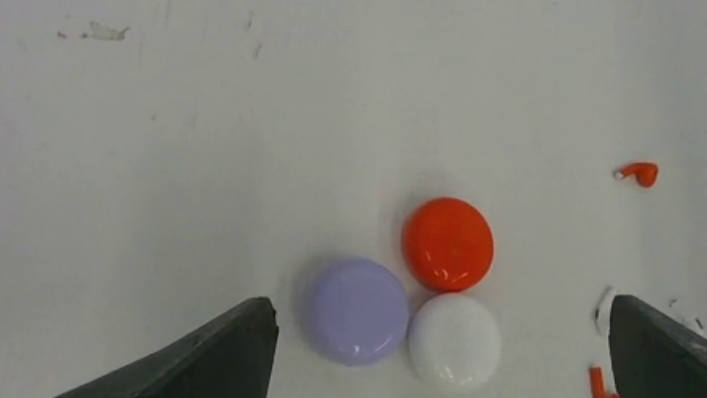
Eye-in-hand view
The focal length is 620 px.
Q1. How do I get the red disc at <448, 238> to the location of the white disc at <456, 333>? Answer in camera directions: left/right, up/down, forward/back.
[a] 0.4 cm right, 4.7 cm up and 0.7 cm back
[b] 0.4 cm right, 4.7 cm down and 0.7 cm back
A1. [b]

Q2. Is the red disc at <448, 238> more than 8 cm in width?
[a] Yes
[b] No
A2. [b]

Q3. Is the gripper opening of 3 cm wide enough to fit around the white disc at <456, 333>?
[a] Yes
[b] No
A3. [b]

